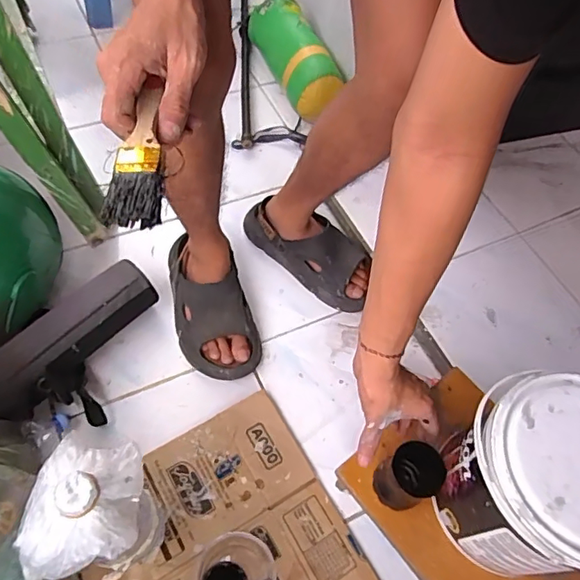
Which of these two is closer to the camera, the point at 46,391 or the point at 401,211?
the point at 401,211

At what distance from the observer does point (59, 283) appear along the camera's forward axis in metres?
0.849

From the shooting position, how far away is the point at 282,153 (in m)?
1.089

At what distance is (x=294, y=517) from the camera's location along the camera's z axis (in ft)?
2.336

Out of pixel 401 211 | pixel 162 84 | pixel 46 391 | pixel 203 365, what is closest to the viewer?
pixel 162 84

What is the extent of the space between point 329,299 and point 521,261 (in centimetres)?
37.3

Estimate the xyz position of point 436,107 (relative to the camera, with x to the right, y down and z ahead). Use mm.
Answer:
(99, -124, 347)

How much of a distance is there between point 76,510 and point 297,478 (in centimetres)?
39.3

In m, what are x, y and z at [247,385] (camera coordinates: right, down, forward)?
(-0.069, 0.155, 0.825)

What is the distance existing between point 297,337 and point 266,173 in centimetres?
39.9

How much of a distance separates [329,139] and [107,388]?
1.630 ft

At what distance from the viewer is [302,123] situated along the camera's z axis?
1118mm

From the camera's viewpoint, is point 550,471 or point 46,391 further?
point 46,391

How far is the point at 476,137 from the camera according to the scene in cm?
34.7

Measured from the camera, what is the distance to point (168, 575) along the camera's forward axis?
0.660 metres

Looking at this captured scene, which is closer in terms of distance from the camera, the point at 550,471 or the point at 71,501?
the point at 71,501

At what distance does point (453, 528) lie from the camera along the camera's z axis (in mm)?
587

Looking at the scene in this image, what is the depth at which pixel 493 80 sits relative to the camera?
32.4 centimetres

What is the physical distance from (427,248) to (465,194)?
58 mm

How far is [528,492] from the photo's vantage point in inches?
17.93

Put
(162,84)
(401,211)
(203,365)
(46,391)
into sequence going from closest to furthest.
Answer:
(162,84) < (401,211) < (46,391) < (203,365)

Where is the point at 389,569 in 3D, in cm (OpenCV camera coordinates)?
(13.6, 38.1, 69.4)

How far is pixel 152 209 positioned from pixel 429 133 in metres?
0.198
